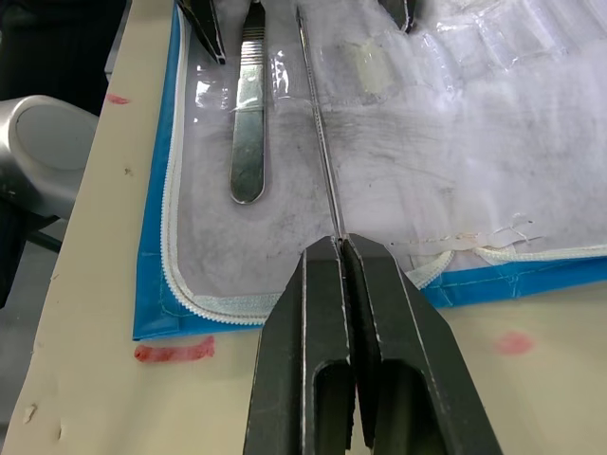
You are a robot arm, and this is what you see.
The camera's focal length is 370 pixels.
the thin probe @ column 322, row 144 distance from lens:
0.126 metres
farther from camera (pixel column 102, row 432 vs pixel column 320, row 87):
pixel column 320, row 87
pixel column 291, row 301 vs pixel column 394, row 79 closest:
pixel column 291, row 301
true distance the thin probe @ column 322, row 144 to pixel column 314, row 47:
0.050 metres
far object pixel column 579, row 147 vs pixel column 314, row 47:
pixel column 314, row 47
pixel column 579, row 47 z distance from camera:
0.126 metres
